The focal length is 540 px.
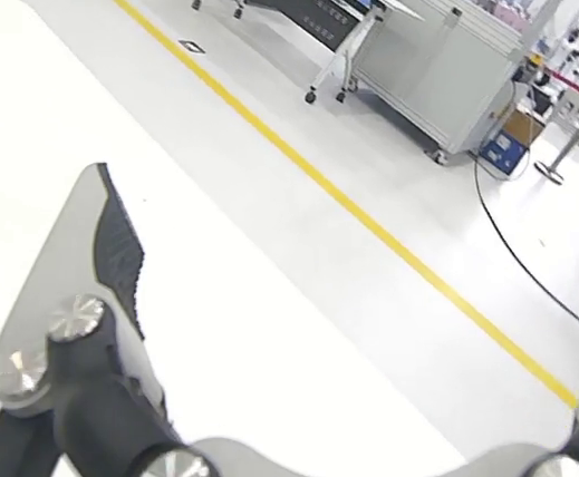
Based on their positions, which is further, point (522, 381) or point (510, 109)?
point (510, 109)

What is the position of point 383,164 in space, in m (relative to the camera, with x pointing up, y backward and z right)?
(0.397, -2.813, 0.518)

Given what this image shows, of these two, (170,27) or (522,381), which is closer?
(522,381)

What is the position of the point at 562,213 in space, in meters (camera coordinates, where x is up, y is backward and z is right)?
(0.161, -3.680, 1.997)

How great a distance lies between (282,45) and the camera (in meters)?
3.501

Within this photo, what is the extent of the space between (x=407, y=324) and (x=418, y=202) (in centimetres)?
94.0

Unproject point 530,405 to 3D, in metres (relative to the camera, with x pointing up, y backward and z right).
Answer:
(-0.574, -1.849, 0.833)

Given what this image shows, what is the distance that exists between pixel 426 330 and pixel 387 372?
30.8 centimetres

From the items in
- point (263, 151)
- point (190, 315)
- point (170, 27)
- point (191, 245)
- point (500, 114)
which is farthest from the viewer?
point (500, 114)

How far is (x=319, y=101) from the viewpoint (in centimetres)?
301.5

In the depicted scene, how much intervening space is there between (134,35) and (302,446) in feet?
8.277

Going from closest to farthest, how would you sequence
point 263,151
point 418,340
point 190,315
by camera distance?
1. point 190,315
2. point 418,340
3. point 263,151

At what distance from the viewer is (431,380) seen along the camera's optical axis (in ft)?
5.653

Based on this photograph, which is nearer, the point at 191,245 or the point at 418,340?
the point at 191,245

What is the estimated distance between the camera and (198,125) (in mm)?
2189

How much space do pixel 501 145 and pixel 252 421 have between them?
3.705 meters

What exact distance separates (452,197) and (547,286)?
0.673 metres

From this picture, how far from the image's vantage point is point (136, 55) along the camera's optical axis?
2397 mm

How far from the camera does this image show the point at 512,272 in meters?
2.547

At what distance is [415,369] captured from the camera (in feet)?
5.668

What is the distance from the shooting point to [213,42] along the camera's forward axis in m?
2.937

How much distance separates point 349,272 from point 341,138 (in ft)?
3.492

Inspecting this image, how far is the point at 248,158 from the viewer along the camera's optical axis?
218.4cm
